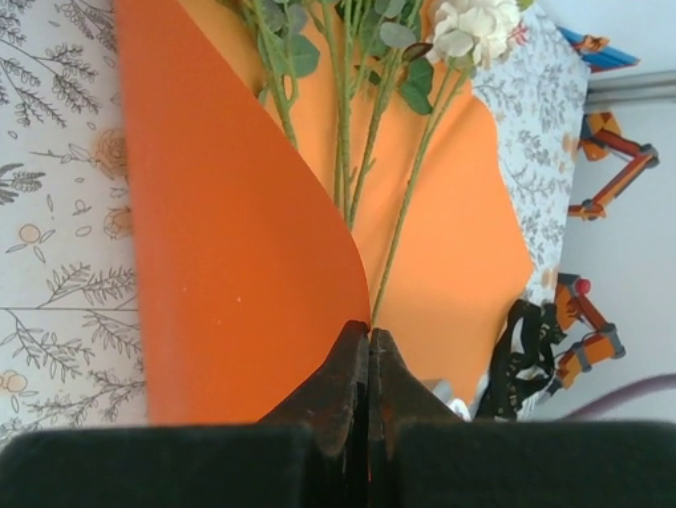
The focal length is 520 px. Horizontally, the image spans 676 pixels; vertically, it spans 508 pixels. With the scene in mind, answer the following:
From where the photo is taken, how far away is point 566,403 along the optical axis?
0.797m

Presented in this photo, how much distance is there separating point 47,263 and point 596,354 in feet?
2.498

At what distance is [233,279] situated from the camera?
234 millimetres

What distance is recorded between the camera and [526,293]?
0.695m

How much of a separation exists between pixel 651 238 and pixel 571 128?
0.205 meters

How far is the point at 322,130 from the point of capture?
1.319 ft

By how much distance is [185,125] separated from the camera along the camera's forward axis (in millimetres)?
246

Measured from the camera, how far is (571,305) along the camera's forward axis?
0.817 m

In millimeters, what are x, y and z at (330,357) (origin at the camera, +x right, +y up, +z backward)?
(-2, -23, -115)

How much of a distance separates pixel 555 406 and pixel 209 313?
723 mm

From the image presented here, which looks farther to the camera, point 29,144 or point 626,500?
point 29,144

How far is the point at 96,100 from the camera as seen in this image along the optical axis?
0.943ft

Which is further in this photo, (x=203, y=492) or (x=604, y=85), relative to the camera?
(x=604, y=85)

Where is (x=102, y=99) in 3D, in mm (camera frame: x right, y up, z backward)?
(-127, 84, -290)

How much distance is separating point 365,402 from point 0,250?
0.796 feet

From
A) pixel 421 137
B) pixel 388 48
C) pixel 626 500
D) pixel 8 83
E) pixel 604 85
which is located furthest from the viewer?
pixel 604 85

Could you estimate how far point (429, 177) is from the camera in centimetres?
50.7

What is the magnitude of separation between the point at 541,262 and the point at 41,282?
62.6 centimetres

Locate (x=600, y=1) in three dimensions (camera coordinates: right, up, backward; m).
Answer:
(0.324, 0.310, -0.628)

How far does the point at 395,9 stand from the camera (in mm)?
401

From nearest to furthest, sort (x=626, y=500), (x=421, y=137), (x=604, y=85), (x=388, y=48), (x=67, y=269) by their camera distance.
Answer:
(x=626, y=500) → (x=67, y=269) → (x=388, y=48) → (x=421, y=137) → (x=604, y=85)

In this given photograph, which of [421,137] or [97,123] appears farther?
[421,137]

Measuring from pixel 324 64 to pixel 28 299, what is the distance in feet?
0.844
